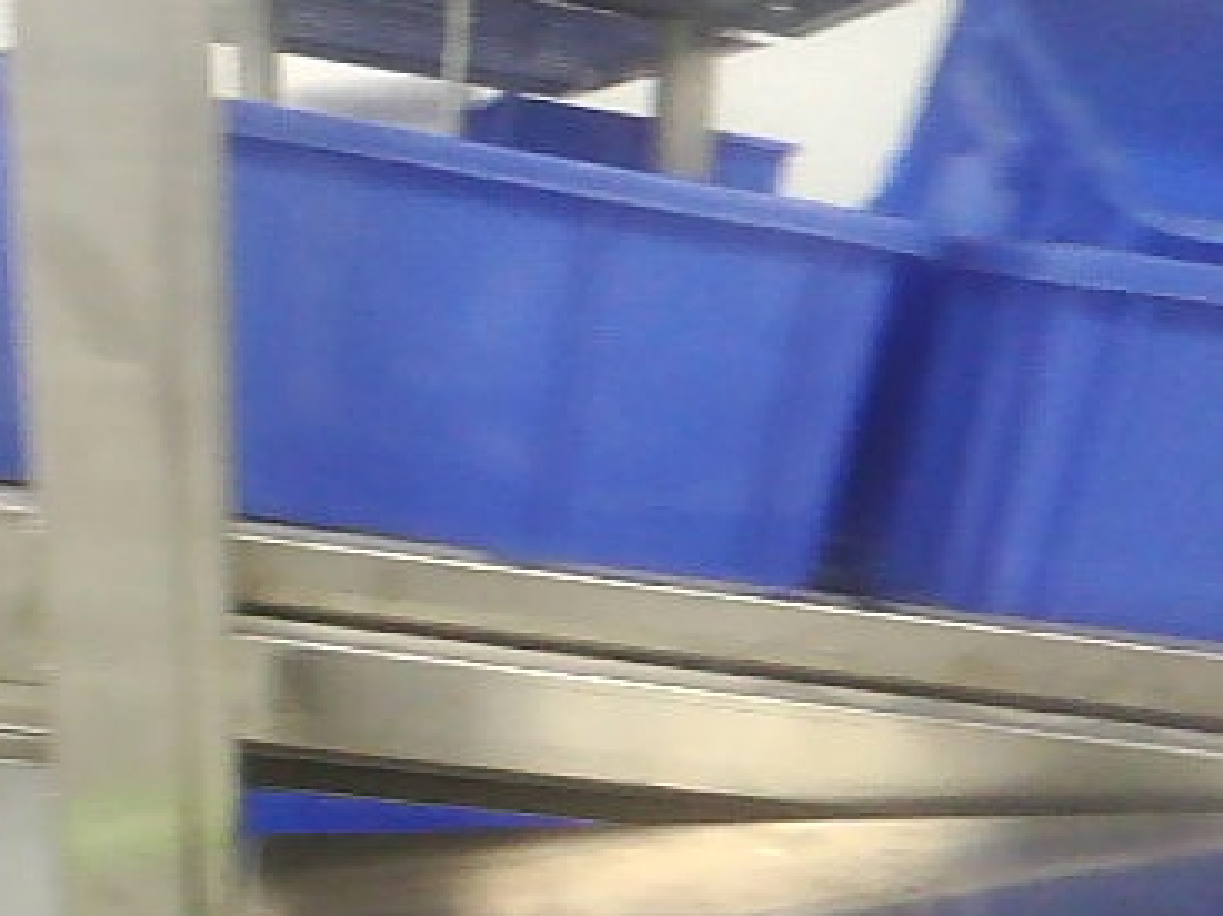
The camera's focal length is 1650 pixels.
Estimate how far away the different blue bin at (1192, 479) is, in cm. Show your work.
True span ≈ 14.5 cm
Edge pixels: (1173, 636), (1219, 269)
Span in the image = √((1219 − 1173)² + (636 − 269)²) = 370 px
Distance from the camera = focal length × true span ÷ span in the image = 1650 × 14.5 ÷ 370 = 64.7 cm
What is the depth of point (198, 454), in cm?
54.6
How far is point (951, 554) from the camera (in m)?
0.694
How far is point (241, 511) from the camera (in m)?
0.696
